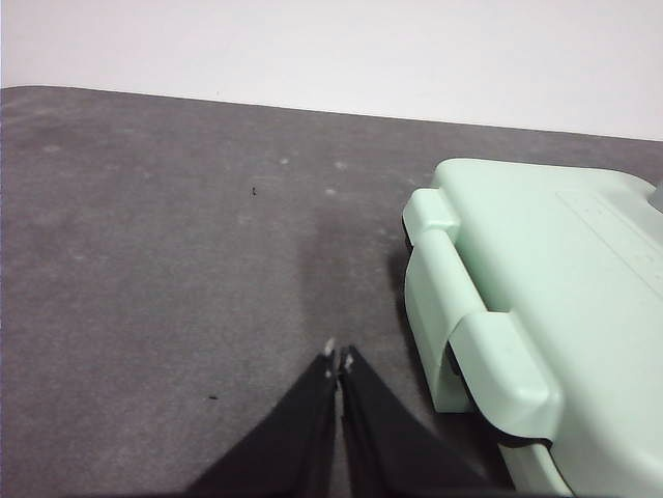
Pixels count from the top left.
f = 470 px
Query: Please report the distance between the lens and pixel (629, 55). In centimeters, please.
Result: 69.3 cm.
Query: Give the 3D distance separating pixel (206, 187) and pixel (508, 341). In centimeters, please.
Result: 33.2 cm.
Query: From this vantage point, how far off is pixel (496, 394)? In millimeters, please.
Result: 180 mm.
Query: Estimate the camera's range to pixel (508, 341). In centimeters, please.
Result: 19.4 cm.
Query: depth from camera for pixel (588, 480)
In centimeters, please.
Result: 15.9 cm.
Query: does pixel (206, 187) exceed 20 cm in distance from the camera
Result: Yes.
